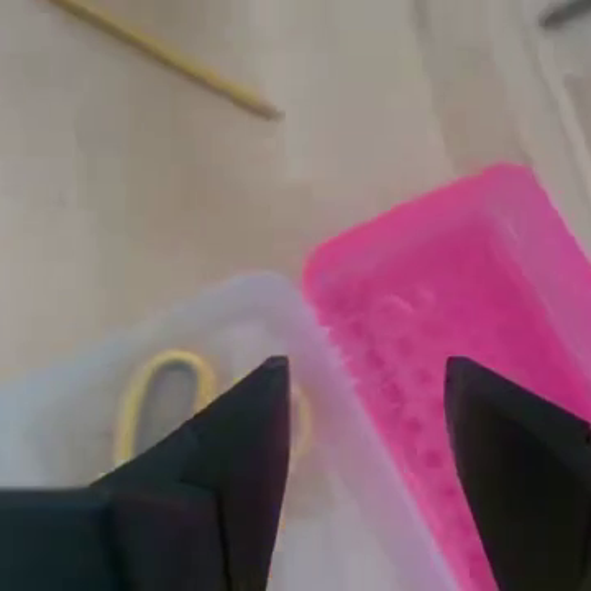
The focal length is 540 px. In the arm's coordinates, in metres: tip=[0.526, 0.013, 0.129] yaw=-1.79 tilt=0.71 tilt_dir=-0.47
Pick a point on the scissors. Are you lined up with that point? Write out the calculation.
Scissors: pixel (178, 361)
Going straight down, the gripper lands at: (269, 431)
Error right in the picture ≈ -0.040 m
Error up in the picture ≈ 0.025 m
Picture right, in the arm's axes = (cos(yaw), sin(yaw)) = (cos(-1.79), sin(-1.79)) = (-0.217, -0.976)
Picture up, in the arm's axes = (-sin(yaw), cos(yaw)) = (0.976, -0.217)
Move = error right × picture right + error up × picture up = -0.040 × (-0.217, -0.976) + 0.025 × (0.976, -0.217) = (0.033, 0.034) m
Goal = tip + move = (0.526, 0.013) + (0.033, 0.034) = (0.559, 0.047) m
Length of the move = √(0.033² + 0.034²) = 0.047 m
Lined up (within 0.02 m)? 0.047 ≥ 0.02, so no
